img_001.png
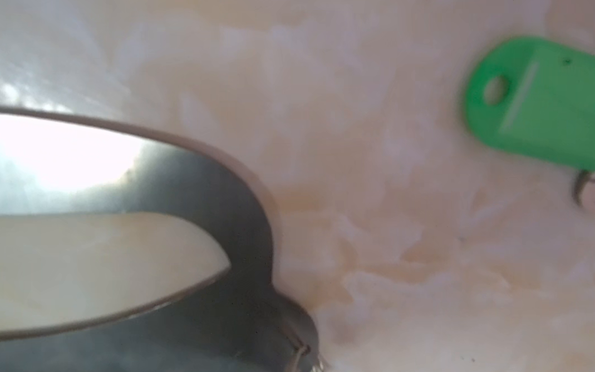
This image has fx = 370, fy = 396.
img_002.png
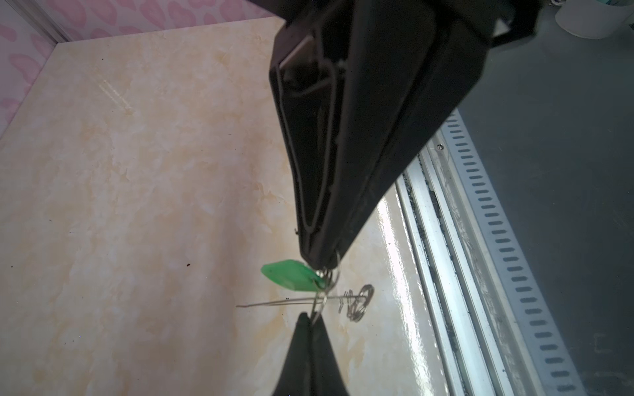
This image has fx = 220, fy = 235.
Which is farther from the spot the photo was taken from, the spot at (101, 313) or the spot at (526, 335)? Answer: the spot at (101, 313)
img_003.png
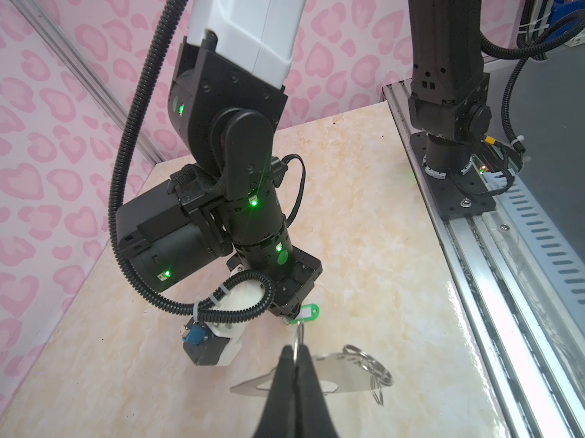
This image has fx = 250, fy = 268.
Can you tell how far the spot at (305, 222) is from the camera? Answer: 0.45 meters
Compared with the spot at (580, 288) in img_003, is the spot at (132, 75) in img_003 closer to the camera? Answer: no
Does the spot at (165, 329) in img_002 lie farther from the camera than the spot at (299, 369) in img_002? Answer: yes
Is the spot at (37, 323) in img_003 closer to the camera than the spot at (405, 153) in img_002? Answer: no
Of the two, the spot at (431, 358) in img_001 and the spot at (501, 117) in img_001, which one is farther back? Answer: the spot at (431, 358) in img_001
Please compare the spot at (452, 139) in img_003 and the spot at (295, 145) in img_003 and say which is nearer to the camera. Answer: the spot at (452, 139) in img_003
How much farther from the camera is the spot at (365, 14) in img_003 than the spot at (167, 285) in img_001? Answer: 0.46 meters
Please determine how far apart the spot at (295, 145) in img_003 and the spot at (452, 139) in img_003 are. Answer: 0.36 meters
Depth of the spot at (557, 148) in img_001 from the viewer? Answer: 0.08 meters
